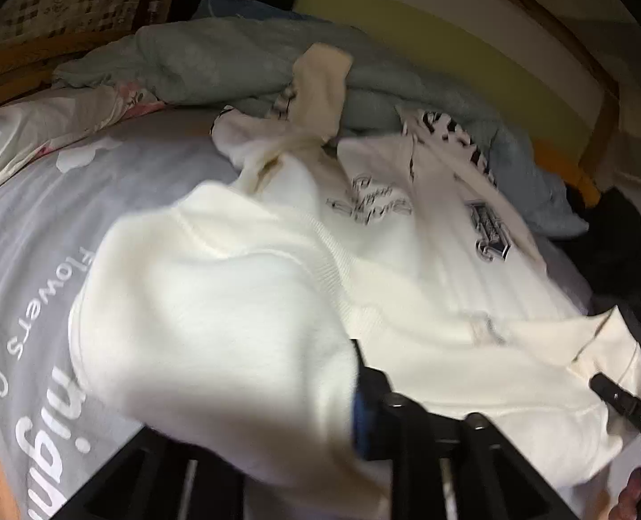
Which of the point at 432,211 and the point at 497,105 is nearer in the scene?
the point at 432,211

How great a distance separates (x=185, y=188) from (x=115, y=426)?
23.4 cm

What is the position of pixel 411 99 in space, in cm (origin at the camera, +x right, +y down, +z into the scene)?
(22.2, -39.4, 56.4)

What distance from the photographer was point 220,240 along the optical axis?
0.453ft

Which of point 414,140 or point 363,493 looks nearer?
point 363,493

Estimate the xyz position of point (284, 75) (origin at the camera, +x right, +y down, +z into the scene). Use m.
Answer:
(-0.071, -0.396, 0.489)

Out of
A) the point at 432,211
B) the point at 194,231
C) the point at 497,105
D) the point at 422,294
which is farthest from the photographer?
the point at 497,105

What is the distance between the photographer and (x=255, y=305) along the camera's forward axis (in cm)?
9.9

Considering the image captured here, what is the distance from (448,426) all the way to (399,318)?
0.333 feet

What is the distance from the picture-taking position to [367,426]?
78mm

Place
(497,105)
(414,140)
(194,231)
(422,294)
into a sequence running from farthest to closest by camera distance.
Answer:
(497,105) → (414,140) → (422,294) → (194,231)

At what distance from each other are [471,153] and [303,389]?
49.7 cm

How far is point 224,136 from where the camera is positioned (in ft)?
1.183

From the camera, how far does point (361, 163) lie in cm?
38.3

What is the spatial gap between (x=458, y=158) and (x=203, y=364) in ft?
1.571

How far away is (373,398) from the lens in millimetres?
84

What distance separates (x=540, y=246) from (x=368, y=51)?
646 mm

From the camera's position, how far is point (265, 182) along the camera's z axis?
28.3 cm

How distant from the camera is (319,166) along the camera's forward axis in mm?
388

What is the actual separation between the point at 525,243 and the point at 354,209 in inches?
11.43

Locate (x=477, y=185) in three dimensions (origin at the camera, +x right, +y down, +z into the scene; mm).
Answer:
(255, -124, 387)

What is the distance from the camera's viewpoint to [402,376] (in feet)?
0.440

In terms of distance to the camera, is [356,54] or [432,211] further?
[356,54]
